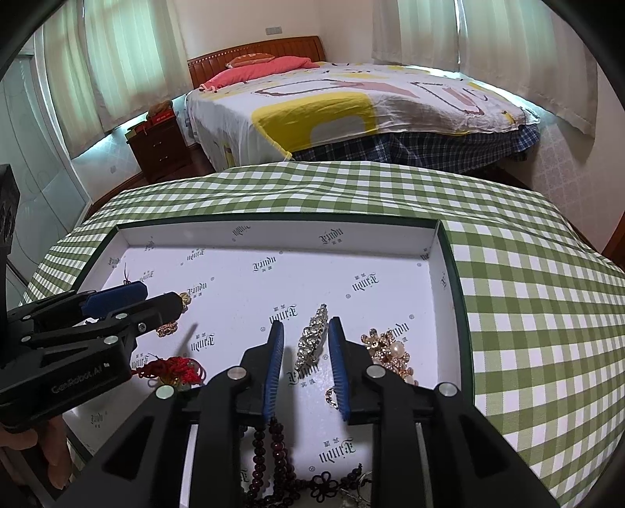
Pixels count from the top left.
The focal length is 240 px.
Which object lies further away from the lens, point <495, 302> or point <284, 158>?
Point <284, 158>.
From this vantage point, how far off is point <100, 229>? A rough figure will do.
300 mm.
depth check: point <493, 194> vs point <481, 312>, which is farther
Point <493, 194>.
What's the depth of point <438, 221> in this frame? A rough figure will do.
143 mm.
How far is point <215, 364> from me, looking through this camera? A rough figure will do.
138 mm.
